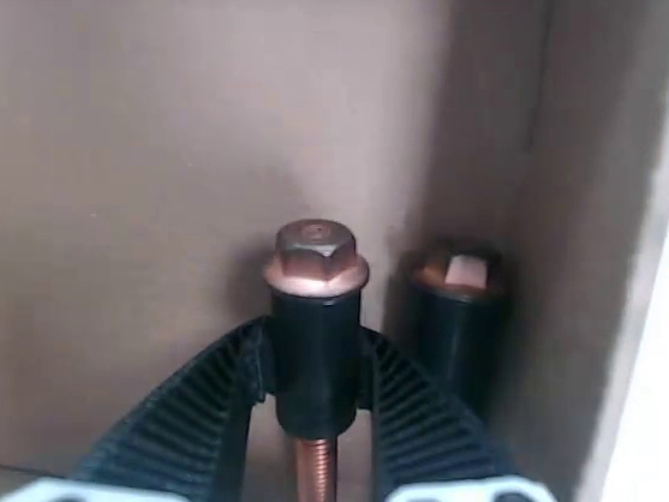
| nearer item, the cardboard box at (119,153) vs the copper bolt at (316,260) | the copper bolt |
| distance between the surface at (133,39) and the copper bolt at (316,260) | 2.8 inches |
| camera range to the black sleeve at (316,375) | 4.7 inches |
| closest to lens, the surface at (267,422) or the surface at (287,237) | the surface at (287,237) |
| estimated depth of the surface at (12,119) | 5.3 inches |
